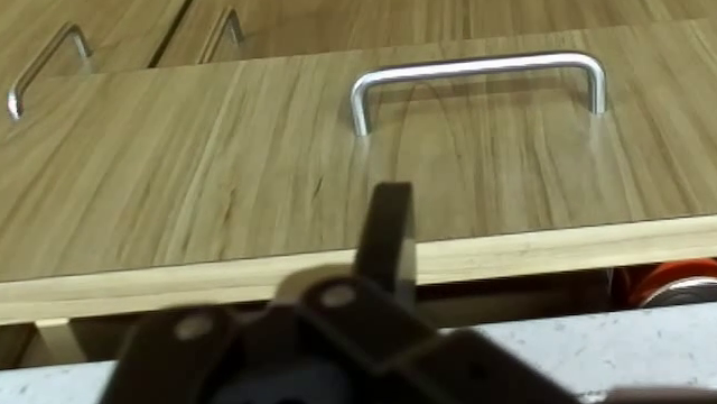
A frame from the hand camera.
Calculate the distance from pixel [390, 88] to pixel [2, 240]. Answer in centimetres.
Approx. 17.1 centimetres.
Give the depth of pixel [648, 157] relative to the camera. Answer in centimetres.
Approx. 31.3 centimetres.
Find the distance between pixel [707, 149] and the camera. Answer in centimetres.
Approx. 31.0 centimetres.
So how far away from us is pixel [263, 149] in this picture, in centimetres?
Approx. 36.6 centimetres.
How much distance separates the camera from pixel [2, 240], in centimetres?
Approx. 34.4 centimetres.
Distance of pixel [533, 196] from the lens, in centimetres?
Approx. 31.0 centimetres.
